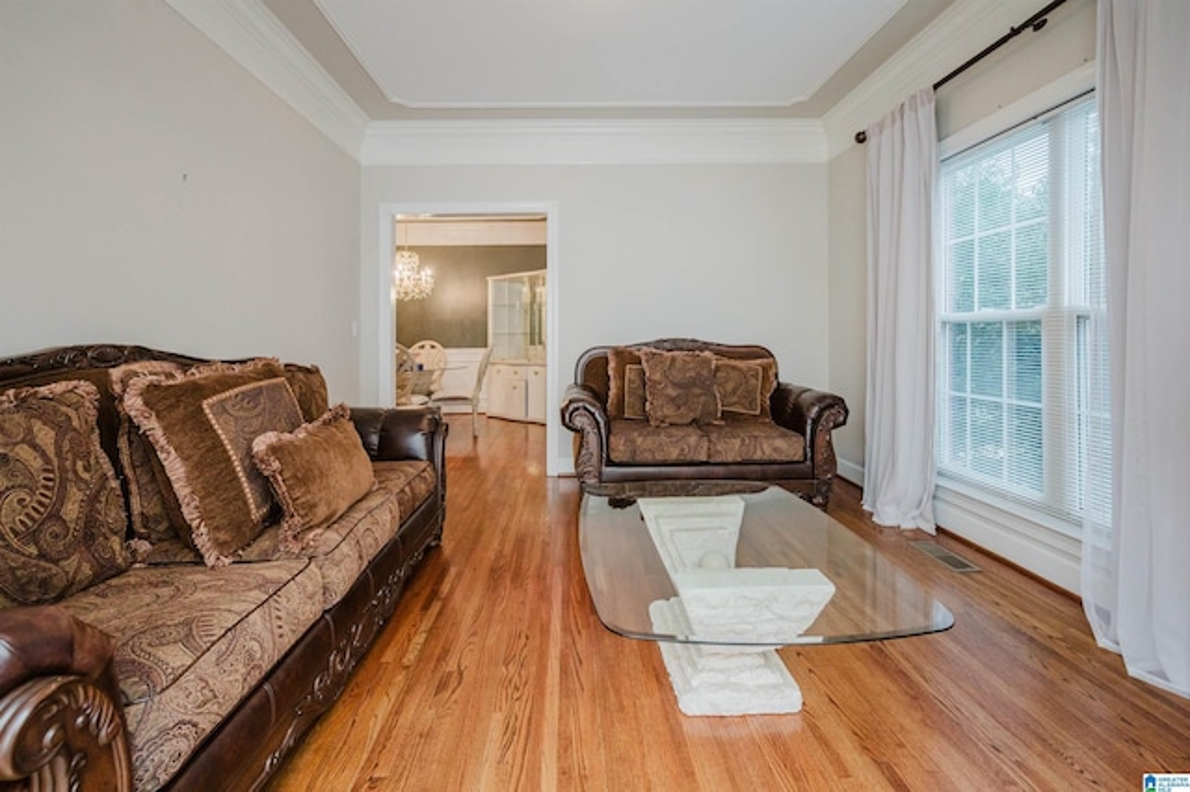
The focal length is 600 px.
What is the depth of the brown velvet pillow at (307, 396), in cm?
251.6
